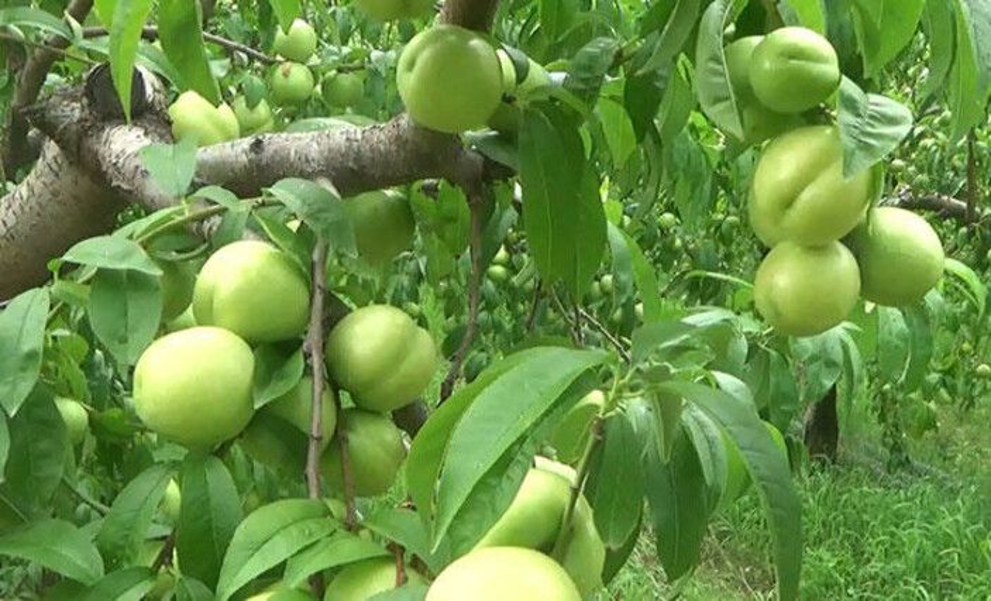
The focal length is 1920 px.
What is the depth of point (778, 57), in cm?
75.9
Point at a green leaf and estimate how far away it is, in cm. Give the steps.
Position in the image: (503, 422)
Opposite edges: (433, 533), (567, 349)
Size in pixels = sqrt((567 - 433)^2 + (533 - 349)^2) = 228 px
True size: about 7.9 cm
Distance = focal length * true size / size in pixels = 1920 * 7.9 / 228 = 66.5 cm
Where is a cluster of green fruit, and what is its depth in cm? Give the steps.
Position in the image: (819, 196)
Opposite edges: (763, 38), (853, 306)
Size in pixels = sqrt((853 - 763)^2 + (306 - 38)^2) = 283 px
True size: about 11.6 cm
Distance = focal length * true size / size in pixels = 1920 * 11.6 / 283 = 78.7 cm
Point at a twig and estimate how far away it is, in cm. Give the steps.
Position in the image: (317, 367)
Opposite edges: (312, 497), (320, 240)
Size in pixels = sqrt((320 - 312)^2 + (497 - 240)^2) = 257 px
True size: about 10.9 cm
Distance = focal length * true size / size in pixels = 1920 * 10.9 / 257 = 81.4 cm
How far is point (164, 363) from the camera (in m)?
0.807
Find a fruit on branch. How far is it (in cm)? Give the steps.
Position in the image: (547, 521)
Opposite edges: (520, 486), (601, 586)
Size in pixels = sqrt((601 - 520)^2 + (586 - 486)^2) = 129 px
True size: about 4.8 cm
Distance = focal length * true size / size in pixels = 1920 * 4.8 / 129 = 71.4 cm
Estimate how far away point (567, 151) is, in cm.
91.1
